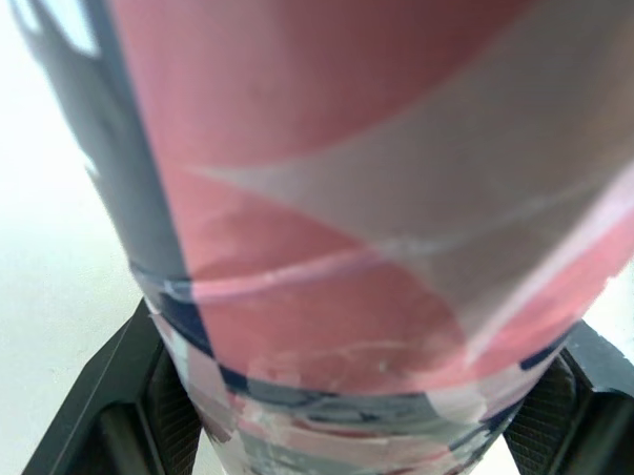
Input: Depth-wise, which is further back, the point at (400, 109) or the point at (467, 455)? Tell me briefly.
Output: The point at (467, 455), I'd say.
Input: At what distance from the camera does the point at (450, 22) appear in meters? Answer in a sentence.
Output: The camera is 0.037 m from the point at (450, 22).
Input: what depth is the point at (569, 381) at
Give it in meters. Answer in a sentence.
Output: That's 0.063 m.
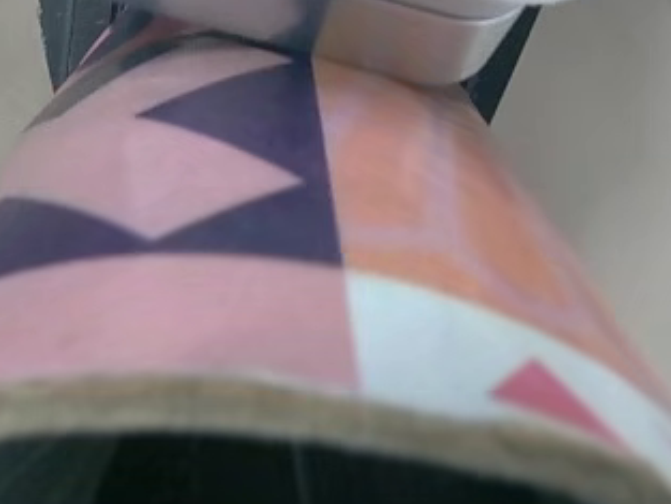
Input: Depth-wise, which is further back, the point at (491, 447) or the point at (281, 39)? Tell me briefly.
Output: The point at (281, 39), I'd say.
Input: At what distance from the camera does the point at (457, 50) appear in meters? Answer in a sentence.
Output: The camera is 0.068 m from the point at (457, 50).
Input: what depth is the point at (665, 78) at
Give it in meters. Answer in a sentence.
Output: That's 0.229 m.
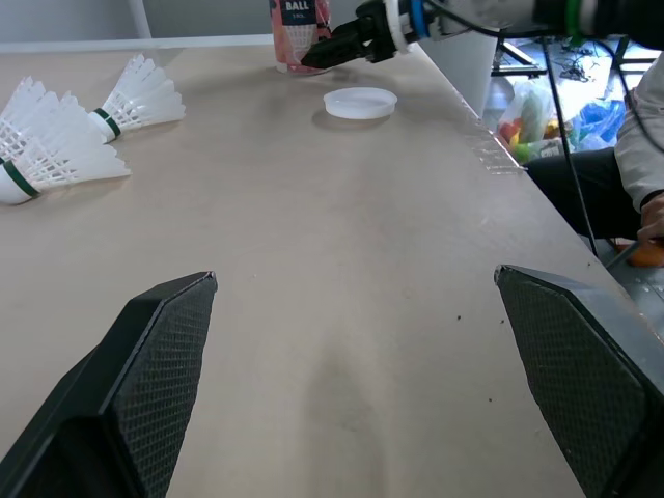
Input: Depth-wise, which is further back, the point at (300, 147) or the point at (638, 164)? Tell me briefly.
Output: The point at (638, 164), I'd say.
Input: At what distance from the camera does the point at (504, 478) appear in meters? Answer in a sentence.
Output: The camera is 0.121 m from the point at (504, 478).
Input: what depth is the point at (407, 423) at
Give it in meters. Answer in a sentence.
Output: That's 0.139 m.
